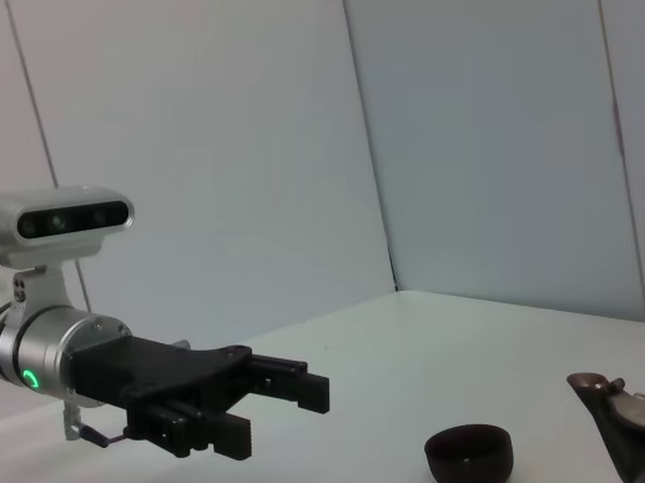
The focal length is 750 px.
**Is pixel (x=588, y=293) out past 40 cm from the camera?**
Yes

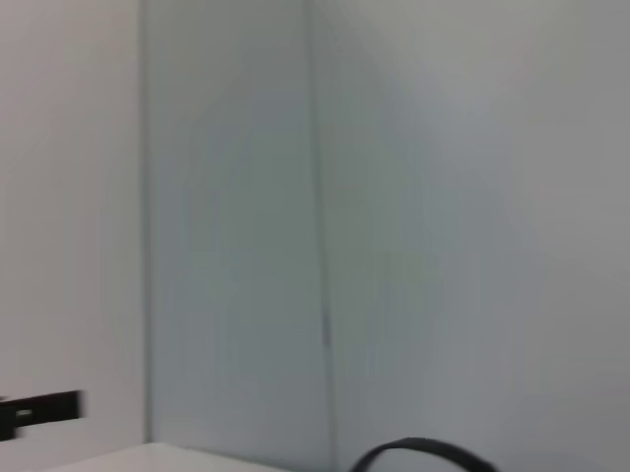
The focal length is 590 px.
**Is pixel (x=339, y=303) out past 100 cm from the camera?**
No

